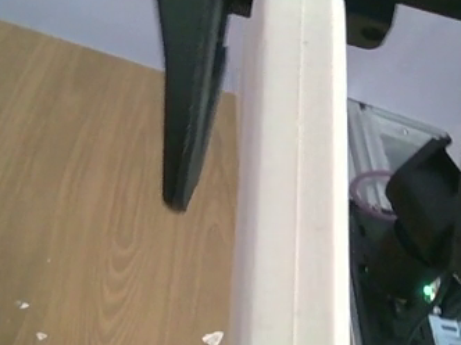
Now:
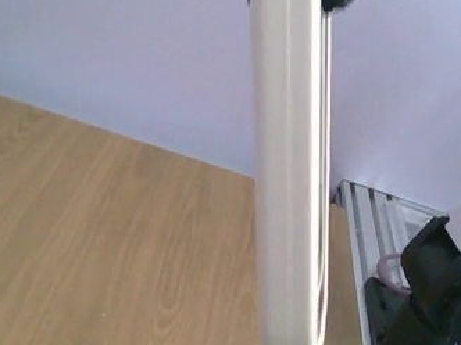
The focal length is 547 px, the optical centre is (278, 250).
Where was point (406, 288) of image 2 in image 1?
[388, 213]
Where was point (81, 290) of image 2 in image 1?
[19, 231]
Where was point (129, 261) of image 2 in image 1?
[75, 193]
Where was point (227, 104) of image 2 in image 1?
out of view
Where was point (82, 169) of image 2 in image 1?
[9, 81]
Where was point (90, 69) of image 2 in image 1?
out of view
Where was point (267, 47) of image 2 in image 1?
moved
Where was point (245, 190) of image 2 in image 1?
hidden
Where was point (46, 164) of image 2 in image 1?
out of view
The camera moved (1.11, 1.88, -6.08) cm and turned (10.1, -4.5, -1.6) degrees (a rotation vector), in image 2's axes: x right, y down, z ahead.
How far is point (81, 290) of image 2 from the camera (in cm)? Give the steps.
In image 1: (19, 231)
Lens distortion: small
With the camera's turn undone = (19, 231) rotated by (-10.1, 4.5, 1.6) degrees = (67, 321)
Disparity in y = 321 - 290 = 31 px
Pixels from centre = 321 - 250 = 71 px
Depth = (focal length × move down - pixels from centre × move ahead) / disparity = (547 × 1.88 - 71 × (-6.08)) / 31 = (1028.36 - (-431.68)) / 31 = 1460.04 / 31 = 47.1 cm
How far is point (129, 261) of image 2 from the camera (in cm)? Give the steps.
In image 1: (75, 193)
Lens distortion: small
With the camera's turn undone = (75, 193) rotated by (-10.1, 4.5, 1.6) degrees = (124, 285)
Disparity in y = 285 - 261 = 24 px
Pixels from centre = 285 - 250 = 35 px
Depth = (focal length × move down - pixels from centre × move ahead) / disparity = (547 × 1.88 - 35 × (-6.08)) / 24 = (1028.36 - (-212.8)) / 24 = 1241.16 / 24 = 51.7 cm
